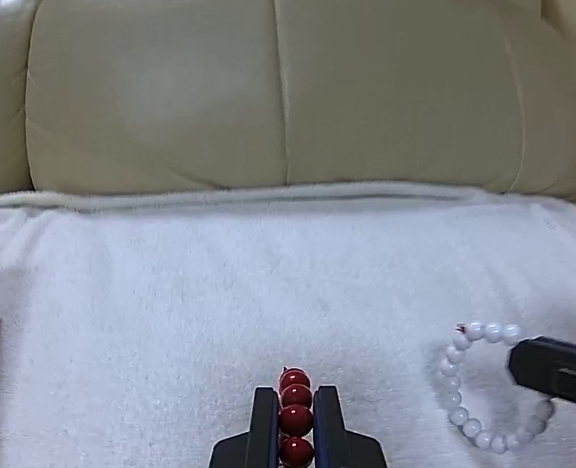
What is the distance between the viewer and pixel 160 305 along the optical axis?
0.26m

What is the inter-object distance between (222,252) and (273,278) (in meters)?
0.05

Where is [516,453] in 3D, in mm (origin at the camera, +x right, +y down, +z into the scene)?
(122, 113, 193)

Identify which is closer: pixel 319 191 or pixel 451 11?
pixel 319 191

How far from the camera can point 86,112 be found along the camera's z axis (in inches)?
14.50

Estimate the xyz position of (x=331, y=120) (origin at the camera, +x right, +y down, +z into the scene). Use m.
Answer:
(0.038, -0.101, 0.387)

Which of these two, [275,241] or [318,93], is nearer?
[275,241]

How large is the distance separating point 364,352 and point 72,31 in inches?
15.53

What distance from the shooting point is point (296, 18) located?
0.38 meters

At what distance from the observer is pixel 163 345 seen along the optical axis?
0.24m

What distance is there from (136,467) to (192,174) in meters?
0.26

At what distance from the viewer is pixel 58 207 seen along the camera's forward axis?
361 millimetres

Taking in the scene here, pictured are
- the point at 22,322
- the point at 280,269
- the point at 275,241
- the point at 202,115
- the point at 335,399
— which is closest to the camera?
the point at 335,399

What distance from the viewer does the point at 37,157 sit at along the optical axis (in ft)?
1.24

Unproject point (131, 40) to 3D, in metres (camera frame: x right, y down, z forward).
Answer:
(-0.143, -0.183, 0.369)

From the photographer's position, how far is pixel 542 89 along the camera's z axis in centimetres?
46.5

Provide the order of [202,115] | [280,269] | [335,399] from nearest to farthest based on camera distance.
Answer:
1. [335,399]
2. [280,269]
3. [202,115]

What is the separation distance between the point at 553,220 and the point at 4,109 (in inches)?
22.34

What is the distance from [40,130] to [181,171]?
15.1cm

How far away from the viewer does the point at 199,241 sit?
1.069ft

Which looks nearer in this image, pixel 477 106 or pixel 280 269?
pixel 280 269

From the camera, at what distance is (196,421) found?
19.7 cm

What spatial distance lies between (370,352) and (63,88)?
354 millimetres
